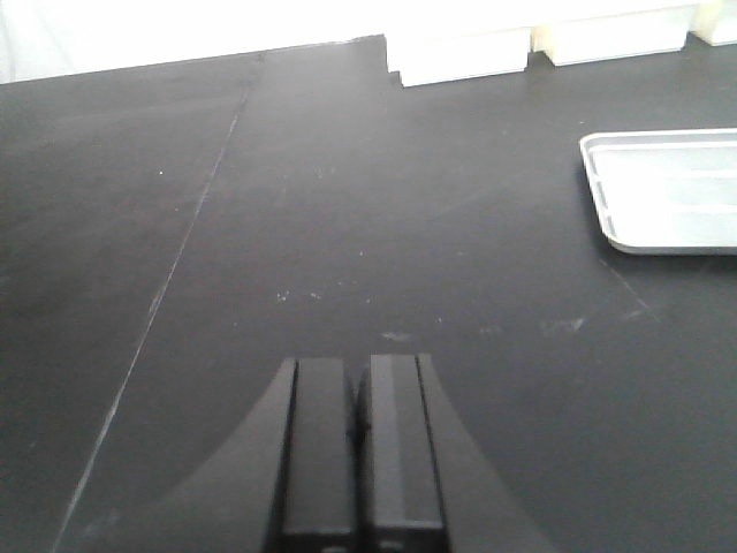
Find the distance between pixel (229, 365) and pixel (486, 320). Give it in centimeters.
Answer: 14.3
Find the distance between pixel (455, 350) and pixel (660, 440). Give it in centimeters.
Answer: 9.9
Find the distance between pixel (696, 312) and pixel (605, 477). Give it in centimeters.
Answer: 11.5
